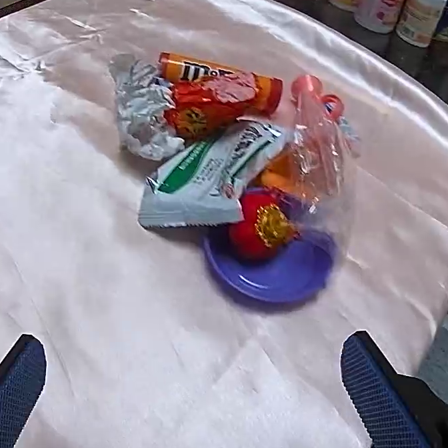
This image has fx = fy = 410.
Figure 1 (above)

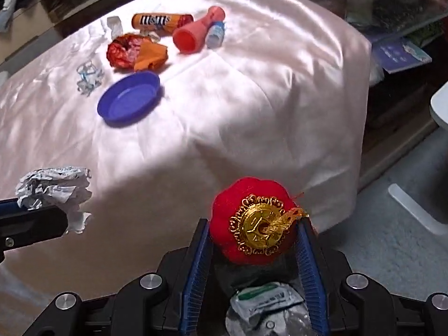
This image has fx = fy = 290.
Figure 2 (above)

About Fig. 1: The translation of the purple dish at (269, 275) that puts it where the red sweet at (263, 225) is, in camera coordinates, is 6 mm to the left, 29 mm up and 13 mm back.
